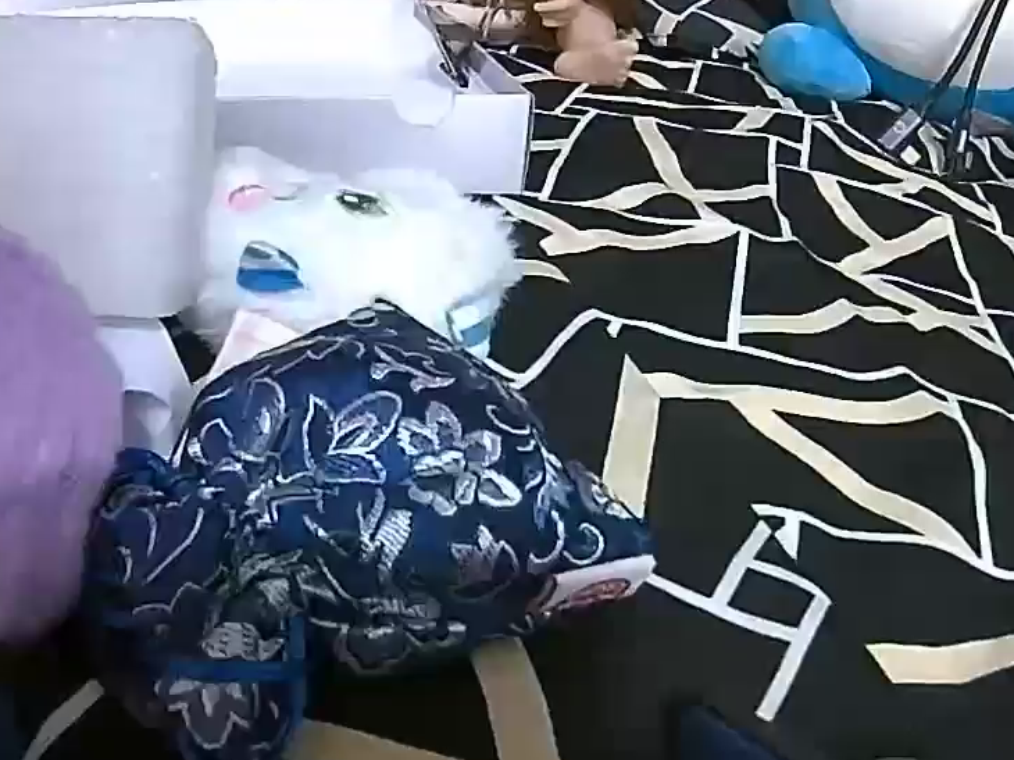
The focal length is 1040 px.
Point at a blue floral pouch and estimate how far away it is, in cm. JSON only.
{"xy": [357, 505], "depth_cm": 15.8}
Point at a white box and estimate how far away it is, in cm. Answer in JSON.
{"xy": [454, 113], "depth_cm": 31.3}
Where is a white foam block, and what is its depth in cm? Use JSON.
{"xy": [49, 128], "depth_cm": 18.0}
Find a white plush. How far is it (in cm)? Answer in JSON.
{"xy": [357, 238], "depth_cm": 22.1}
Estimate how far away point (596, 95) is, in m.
0.45
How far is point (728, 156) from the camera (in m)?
0.39
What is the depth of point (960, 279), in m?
0.31
